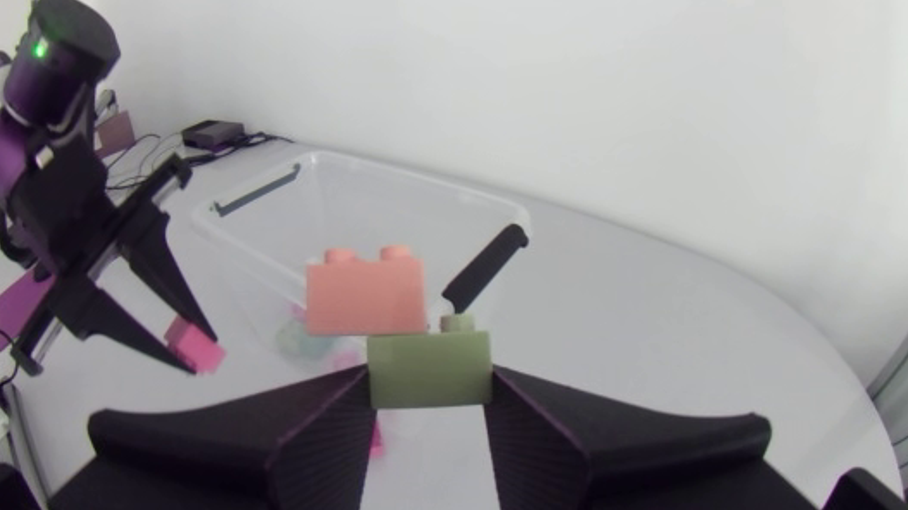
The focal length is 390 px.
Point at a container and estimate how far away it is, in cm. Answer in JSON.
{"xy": [416, 176], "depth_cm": 38.3}
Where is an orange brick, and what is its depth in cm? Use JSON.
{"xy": [366, 293], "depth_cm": 10.3}
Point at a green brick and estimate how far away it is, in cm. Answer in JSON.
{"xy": [429, 367], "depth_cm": 9.9}
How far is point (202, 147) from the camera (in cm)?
101.1
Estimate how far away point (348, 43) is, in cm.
77.1
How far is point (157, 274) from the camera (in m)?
0.18
